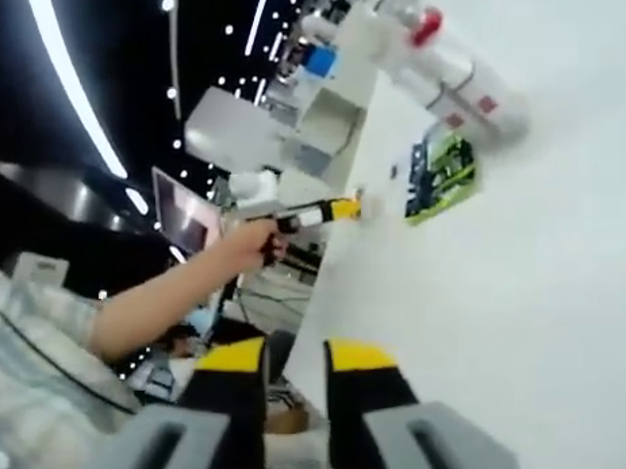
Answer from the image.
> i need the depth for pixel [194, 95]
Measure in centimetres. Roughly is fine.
about 425 cm
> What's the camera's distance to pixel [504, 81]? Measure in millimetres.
about 177 mm
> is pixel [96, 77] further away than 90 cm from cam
yes
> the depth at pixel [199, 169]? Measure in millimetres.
about 5215 mm
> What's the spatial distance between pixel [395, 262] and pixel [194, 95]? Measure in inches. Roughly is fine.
about 202 in
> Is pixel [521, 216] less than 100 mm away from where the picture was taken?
no
